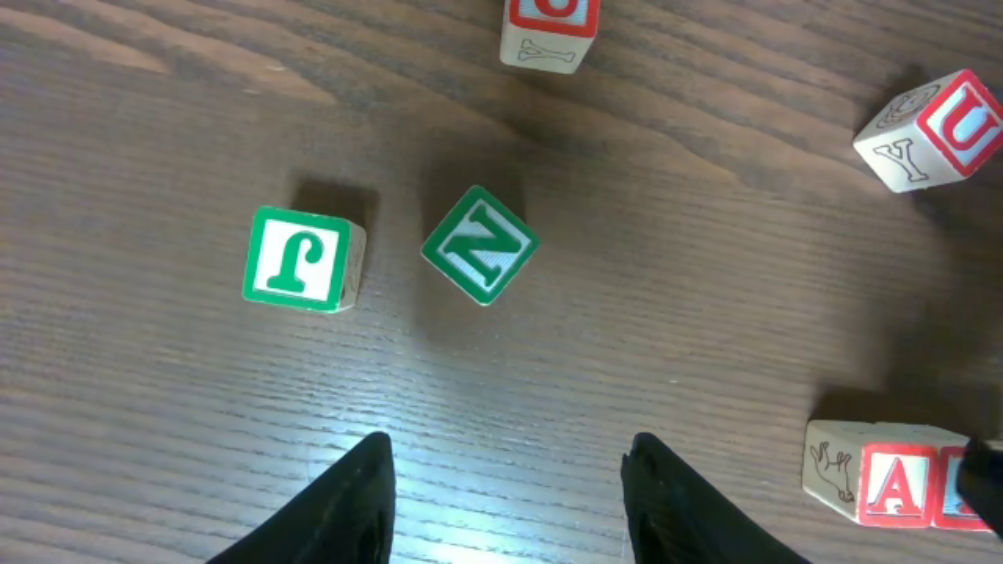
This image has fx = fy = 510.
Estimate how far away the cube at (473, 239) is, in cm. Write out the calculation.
Actual size ≈ 2.9 cm
Endpoints: (447, 217), (515, 275)
Size in the image = √((515 − 447)² + (275 − 217)²) = 89 px
Distance from the camera = focal length × actual size ÷ size in the image = 510 × 2.9 ÷ 89 = 16.6 cm
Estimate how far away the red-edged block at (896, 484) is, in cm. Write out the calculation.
Actual size ≈ 3.0 cm
Endpoints: (893, 527), (900, 443)
Size in the image = √((900 − 893)² + (527 − 443)²) = 84 px
Distance from the camera = focal length × actual size ÷ size in the image = 510 × 3.0 ÷ 84 = 18.2 cm
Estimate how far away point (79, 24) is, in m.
0.180
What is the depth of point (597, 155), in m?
0.200
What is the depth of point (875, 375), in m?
0.213
